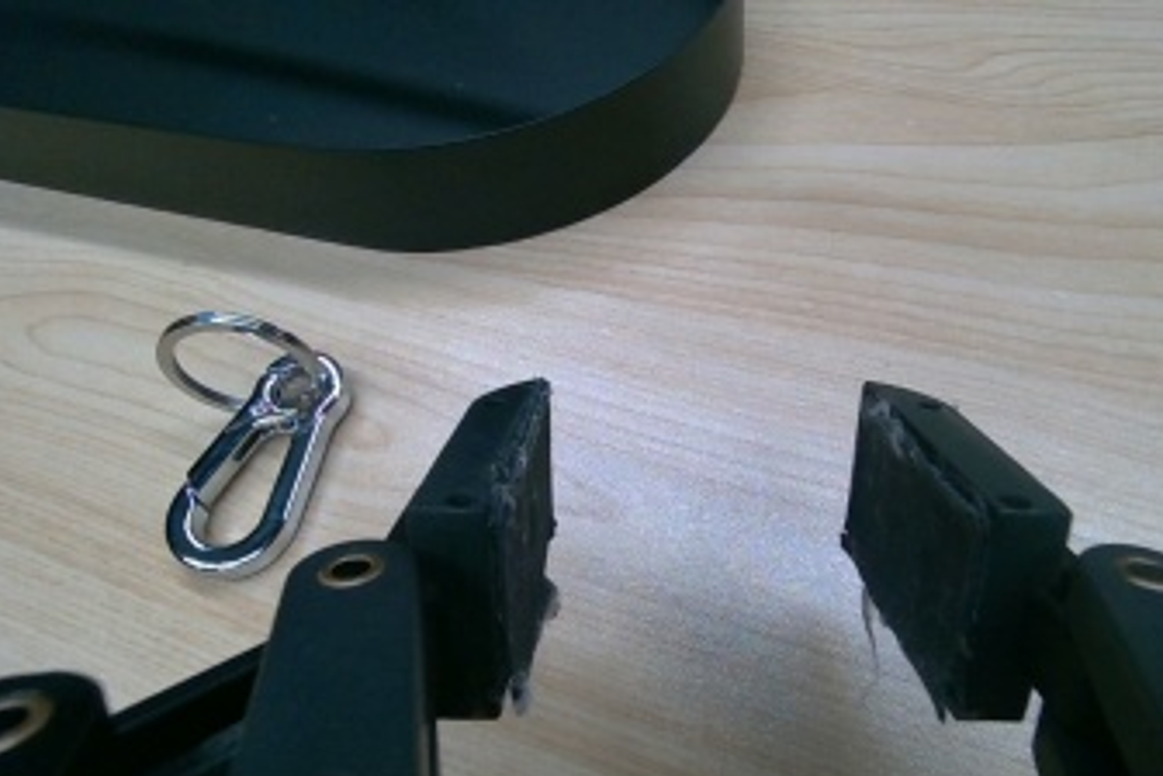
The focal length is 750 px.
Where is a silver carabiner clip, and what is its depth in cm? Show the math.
Pixel: (299, 400)
Edge pixels: (251, 317), (265, 566)
Size in pixels = √((265 − 251)² + (566 − 317)²) = 249 px
Actual size ≈ 5.0 cm
Distance = focal length × actual size / size in pixels = 750 × 5.0 / 249 = 15.1 cm
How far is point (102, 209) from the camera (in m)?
0.204
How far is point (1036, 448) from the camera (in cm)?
13.9
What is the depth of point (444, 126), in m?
0.206
